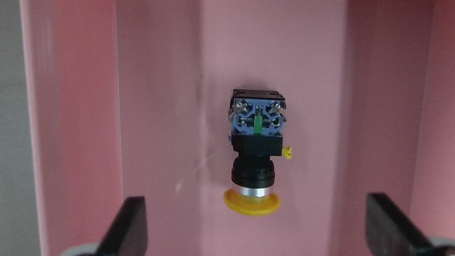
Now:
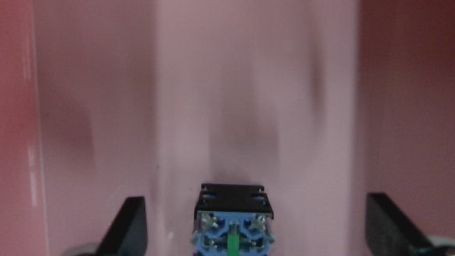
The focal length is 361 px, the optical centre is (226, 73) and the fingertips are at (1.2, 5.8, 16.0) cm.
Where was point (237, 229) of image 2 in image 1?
[261, 112]
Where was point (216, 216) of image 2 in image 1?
[246, 102]
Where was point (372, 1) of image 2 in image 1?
out of view
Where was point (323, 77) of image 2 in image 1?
[322, 12]
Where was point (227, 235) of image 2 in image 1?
[254, 116]
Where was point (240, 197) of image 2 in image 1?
[262, 94]
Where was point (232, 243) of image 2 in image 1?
[257, 122]
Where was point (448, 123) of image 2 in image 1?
[414, 49]
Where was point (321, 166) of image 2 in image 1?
[319, 78]
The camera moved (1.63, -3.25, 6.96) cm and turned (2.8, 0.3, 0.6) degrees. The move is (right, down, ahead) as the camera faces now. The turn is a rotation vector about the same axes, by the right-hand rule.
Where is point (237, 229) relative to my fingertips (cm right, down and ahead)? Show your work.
In image 1: (261, 112)
Lens distortion: small
Without the rotation = (261, 112) rotated by (-2.8, -0.3, -0.6) degrees = (260, 130)
Parallax in y = 130 - 229 = -99 px
Pixels from centre = 130 - 73 = 57 px
Depth = (focal length * move down - pixels from centre * move ahead) / parallax = (361 * (-3.25) - 57 * 6.96) / (-99) = (-1173.25 - 396.72) / (-99) = -1569.97 / (-99) = 15.9 cm
Right of the camera = (x - centre x) * depth / focal length = (237 - 226) * 15.9 / 361 = 0.5 cm
Down from the camera = (y - centre y) * depth / focal length = (229 - 73) * 15.9 / 361 = 6.9 cm
From the fingertips = (right, down, depth) - fingertips = (0.5, 6.9, 15.9) - (1.2, 5.8, 16.0) = (-0.7, 1.1, -0.1) cm
If I closed now, would that point be between the fingertips? maybe
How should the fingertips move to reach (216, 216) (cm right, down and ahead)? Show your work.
In image 1: (246, 102)
Lens distortion: small
Without the rotation = (246, 102) rotated by (-2.8, -0.3, -0.6) degrees = (245, 120)
Parallax in y = 120 - 216 = -96 px
Pixels from centre = 120 - 73 = 47 px
Depth = (focal length * move down - pixels from centre * move ahead) / parallax = (361 * (-3.25) - 47 * 6.96) / (-96) = (-1173.25 - 327.12) / (-96) = -1500.37 / (-96) = 15.6 cm
Right of the camera = (x - centre x) * depth / focal length = (216 - 226) * 15.6 / 361 = -0.4 cm
Down from the camera = (y - centre y) * depth / focal length = (216 - 73) * 15.6 / 361 = 6.2 cm
From the fingertips = (right, down, depth) - fingertips = (-0.4, 6.2, 15.6) - (1.2, 5.8, 16.0) = (-1.6, 0.4, -0.4) cm
If I closed now, would that point be between the fingertips? yes
